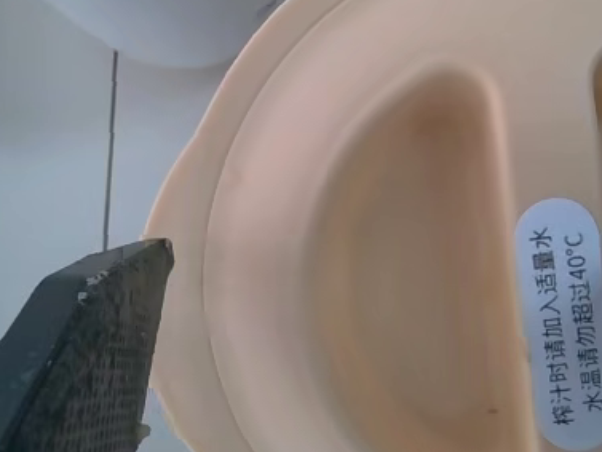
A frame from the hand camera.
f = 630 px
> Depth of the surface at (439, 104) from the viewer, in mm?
Approx. 105 millimeters
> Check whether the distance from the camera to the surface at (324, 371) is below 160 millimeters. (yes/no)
Yes
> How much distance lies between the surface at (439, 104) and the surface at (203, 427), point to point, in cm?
Approx. 6.8 centimeters
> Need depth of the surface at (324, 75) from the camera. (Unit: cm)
Approx. 10.6 centimeters
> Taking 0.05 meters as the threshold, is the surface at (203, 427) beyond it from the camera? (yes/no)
Yes
